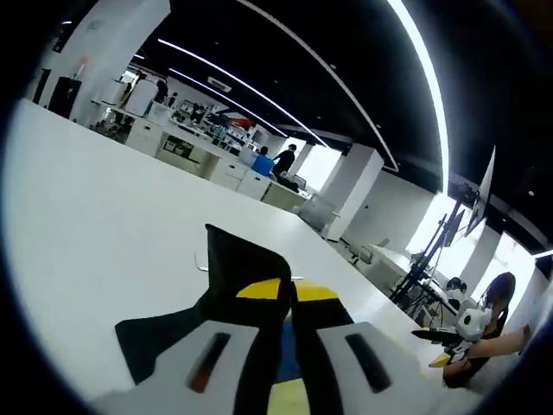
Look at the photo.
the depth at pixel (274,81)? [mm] Around 3622 millimetres.
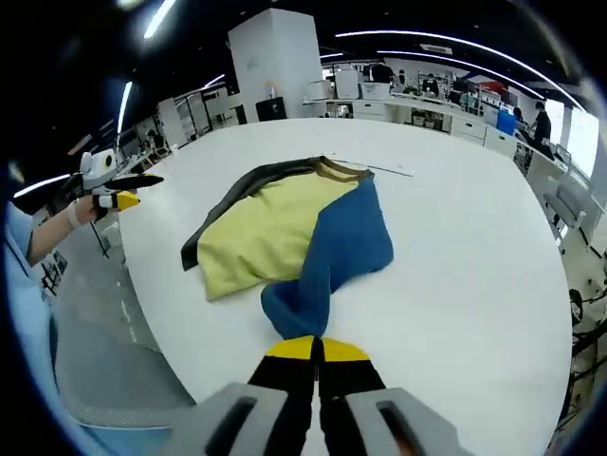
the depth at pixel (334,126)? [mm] Around 822 millimetres.
